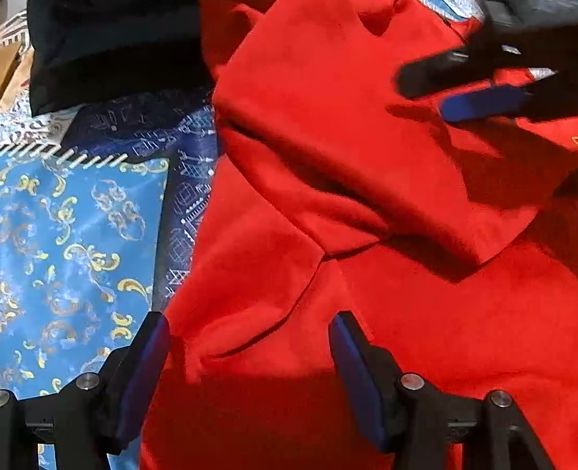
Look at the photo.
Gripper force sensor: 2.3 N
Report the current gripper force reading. The gripper force reading is 2.3 N.
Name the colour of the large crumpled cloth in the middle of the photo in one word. Red
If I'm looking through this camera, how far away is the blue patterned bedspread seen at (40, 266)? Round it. approximately 0.14 m
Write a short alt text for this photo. Dark gripper fingers reach toward a crumpled red cloth lying on patterned fabric.
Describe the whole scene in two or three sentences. A rumpled red cloth fills most of the view, with dark gripper fingers at the bottom edge and blurry dark finger-like parts at the upper right. Beneath it is fabric with light blue and navy patterned sections. A piece of black material lies at the upper left.
